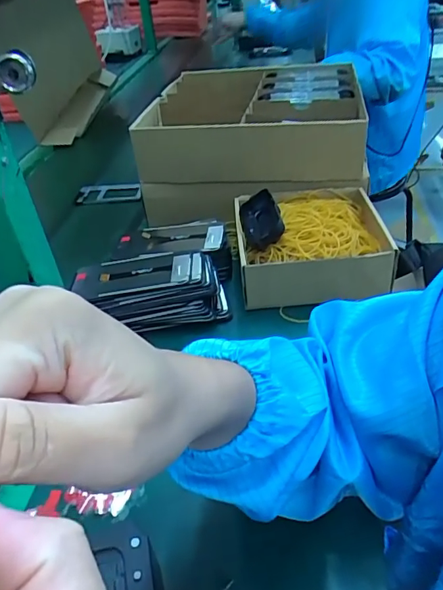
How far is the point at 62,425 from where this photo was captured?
0.128 meters

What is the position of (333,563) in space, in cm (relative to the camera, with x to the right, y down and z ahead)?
(8.9, 21.4, 37.0)

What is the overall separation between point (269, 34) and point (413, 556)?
6.524 feet

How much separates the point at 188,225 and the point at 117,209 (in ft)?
1.073

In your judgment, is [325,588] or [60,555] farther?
[325,588]

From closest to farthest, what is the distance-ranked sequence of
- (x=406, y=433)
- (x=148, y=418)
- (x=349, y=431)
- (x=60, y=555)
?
1. (x=60, y=555)
2. (x=148, y=418)
3. (x=406, y=433)
4. (x=349, y=431)

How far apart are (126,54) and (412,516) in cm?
225.3

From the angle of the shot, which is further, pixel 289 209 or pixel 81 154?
pixel 81 154

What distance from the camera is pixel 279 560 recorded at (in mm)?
366

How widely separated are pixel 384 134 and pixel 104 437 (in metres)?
1.269

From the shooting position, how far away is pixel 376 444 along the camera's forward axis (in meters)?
0.319

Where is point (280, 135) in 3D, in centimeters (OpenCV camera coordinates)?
(8.4, -23.0, 66.6)

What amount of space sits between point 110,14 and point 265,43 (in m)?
0.748

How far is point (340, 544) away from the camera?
0.377 metres

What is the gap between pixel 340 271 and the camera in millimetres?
570

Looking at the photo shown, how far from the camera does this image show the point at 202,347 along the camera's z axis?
305 mm

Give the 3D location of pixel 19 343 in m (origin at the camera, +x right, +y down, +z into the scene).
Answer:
(-0.058, 0.014, 0.133)

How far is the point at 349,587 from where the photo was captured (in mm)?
355

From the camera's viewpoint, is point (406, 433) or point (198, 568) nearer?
point (406, 433)

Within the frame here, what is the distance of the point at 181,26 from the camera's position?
2.579m

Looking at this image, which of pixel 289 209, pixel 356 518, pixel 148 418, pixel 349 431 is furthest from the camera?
pixel 289 209

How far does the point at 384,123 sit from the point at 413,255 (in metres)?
0.660

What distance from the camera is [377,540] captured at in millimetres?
377
